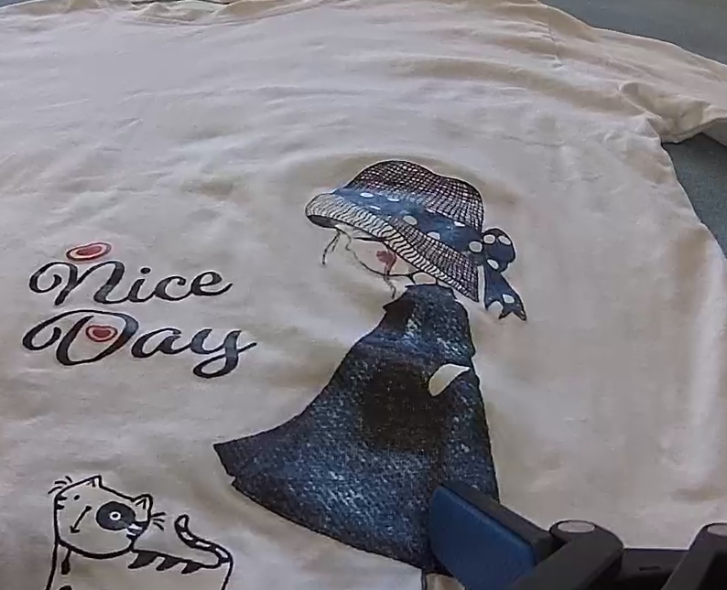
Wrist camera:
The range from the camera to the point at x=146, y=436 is 6.4 in.
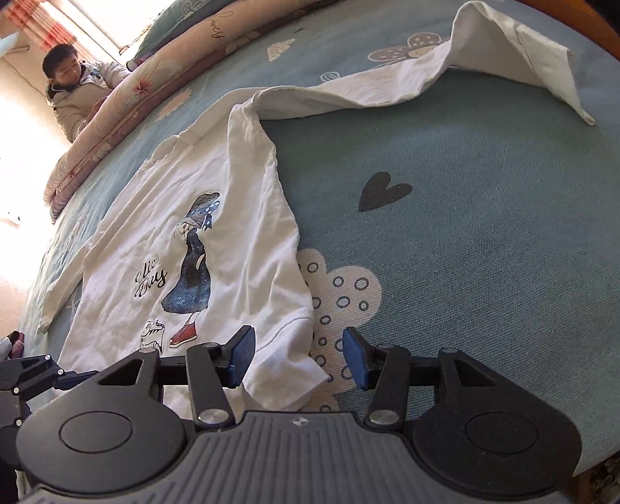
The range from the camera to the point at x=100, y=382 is 2.5 in.
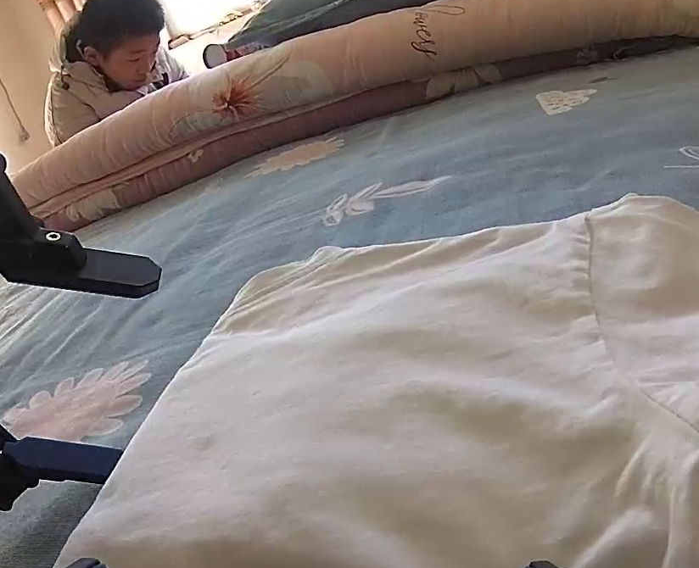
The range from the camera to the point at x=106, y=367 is 16.4 in.
